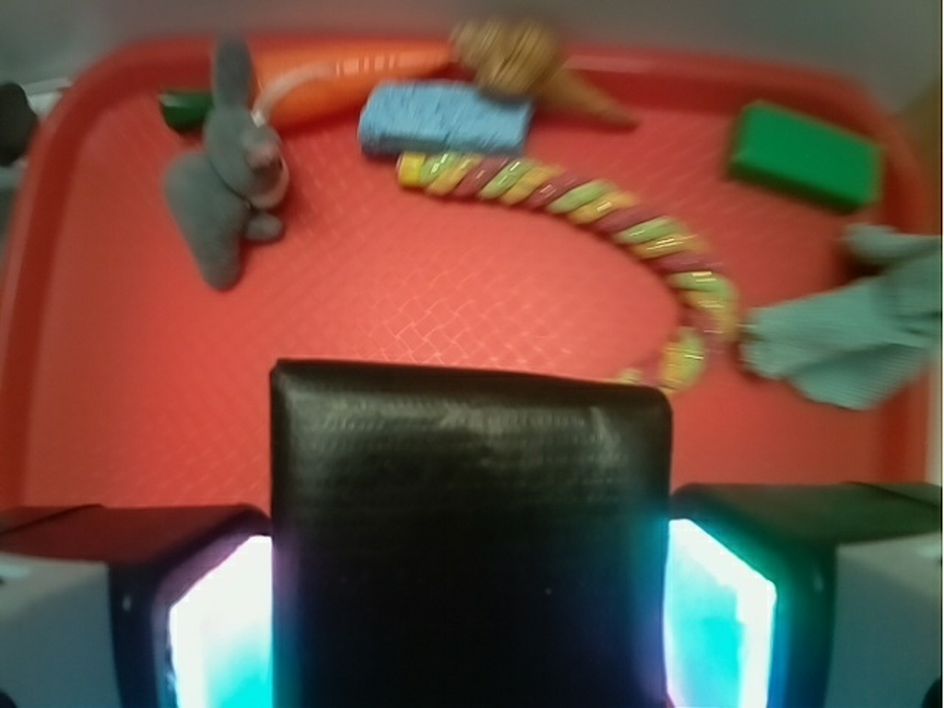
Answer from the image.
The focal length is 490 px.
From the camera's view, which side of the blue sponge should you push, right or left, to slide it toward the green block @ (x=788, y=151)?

left

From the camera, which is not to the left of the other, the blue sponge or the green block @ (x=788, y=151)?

the green block

